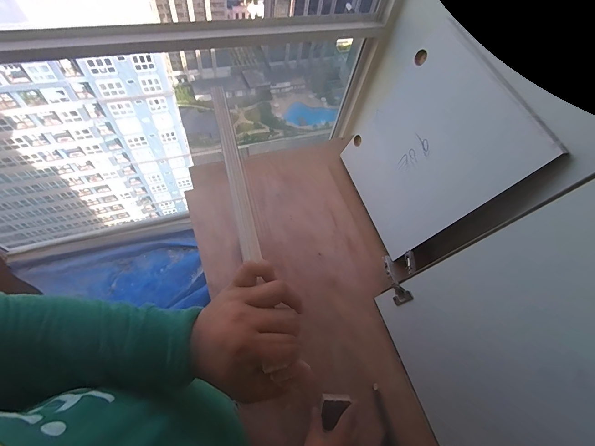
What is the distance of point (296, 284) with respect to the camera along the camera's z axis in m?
0.828

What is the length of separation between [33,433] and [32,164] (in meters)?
1.021

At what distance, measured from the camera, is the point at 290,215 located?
908mm

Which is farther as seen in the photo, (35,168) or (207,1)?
(35,168)

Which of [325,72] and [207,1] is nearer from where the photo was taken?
[207,1]

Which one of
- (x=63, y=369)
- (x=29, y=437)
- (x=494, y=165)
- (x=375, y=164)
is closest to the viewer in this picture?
(x=29, y=437)

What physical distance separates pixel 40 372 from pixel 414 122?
82.6 cm

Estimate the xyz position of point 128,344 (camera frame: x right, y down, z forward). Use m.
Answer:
(-0.152, 0.110, 0.271)

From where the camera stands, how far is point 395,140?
831 mm

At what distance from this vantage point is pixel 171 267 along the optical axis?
144.1 centimetres

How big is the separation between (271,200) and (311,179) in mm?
144

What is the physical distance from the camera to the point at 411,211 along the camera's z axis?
79.3 centimetres

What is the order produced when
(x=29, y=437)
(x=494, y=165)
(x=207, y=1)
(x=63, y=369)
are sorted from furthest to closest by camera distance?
(x=207, y=1) > (x=494, y=165) > (x=63, y=369) > (x=29, y=437)

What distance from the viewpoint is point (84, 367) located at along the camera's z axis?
0.852 ft

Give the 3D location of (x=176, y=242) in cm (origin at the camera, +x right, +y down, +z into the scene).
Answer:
(-58.5, 9.6, 146.1)

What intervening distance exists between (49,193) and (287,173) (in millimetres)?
952

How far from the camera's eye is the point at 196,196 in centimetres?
88.8

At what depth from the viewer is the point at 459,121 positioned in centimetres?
68.3

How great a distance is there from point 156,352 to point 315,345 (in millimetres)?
520

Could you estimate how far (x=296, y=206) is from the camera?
91.6cm

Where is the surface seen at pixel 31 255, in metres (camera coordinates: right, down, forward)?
(-1.183, 0.143, 1.336)

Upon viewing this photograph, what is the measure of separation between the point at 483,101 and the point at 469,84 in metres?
0.052

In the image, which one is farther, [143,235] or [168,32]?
[143,235]
